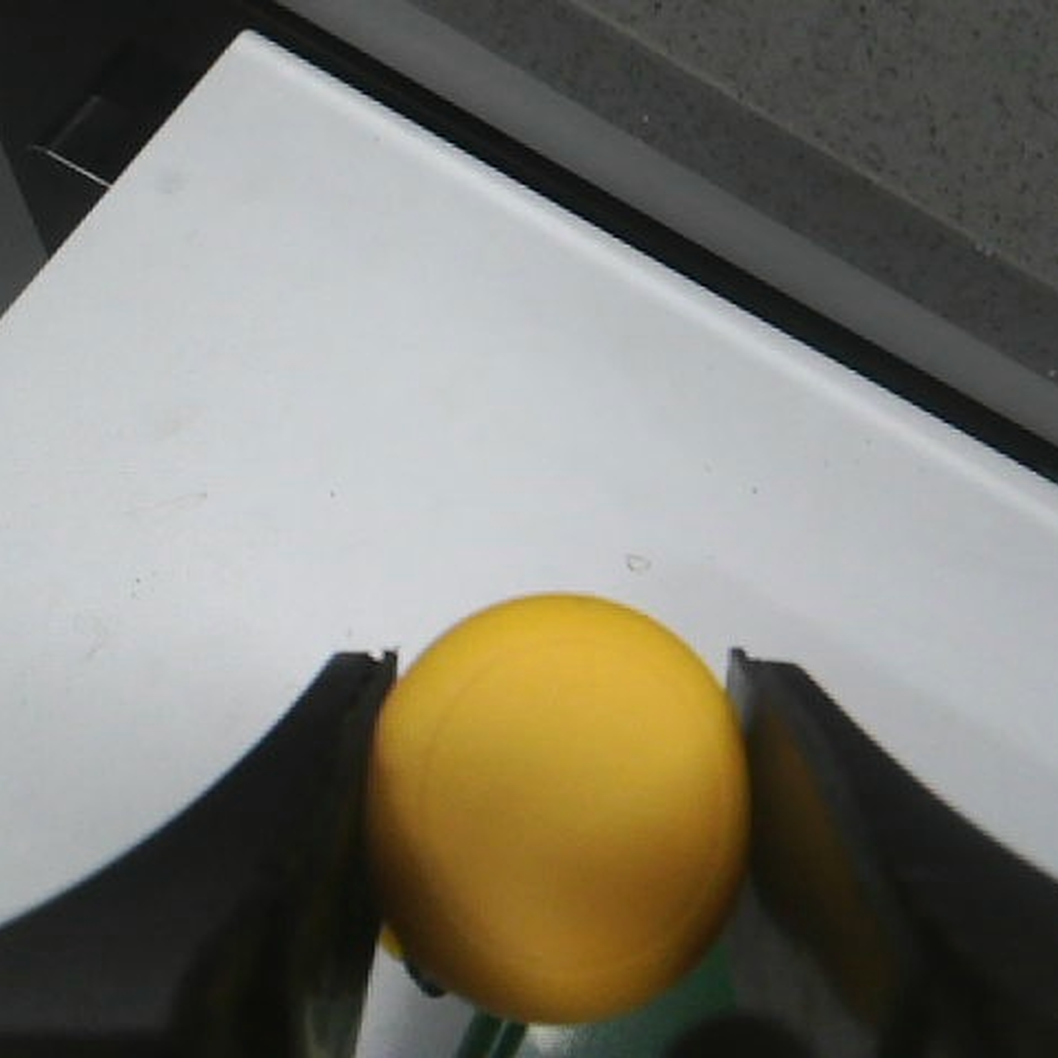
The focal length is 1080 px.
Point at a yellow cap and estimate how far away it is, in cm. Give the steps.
Location: (556, 772)
Edges: (369, 808), (748, 808)
Apparent size = 748 - 369 = 379 px
Physical size ≈ 3.6 cm
Distance from the camera = focal length × physical size / apparent size = 1080 × 3.6 / 379 = 10.3 cm
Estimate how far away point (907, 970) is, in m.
0.073
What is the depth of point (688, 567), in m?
0.391
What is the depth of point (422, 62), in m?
0.408
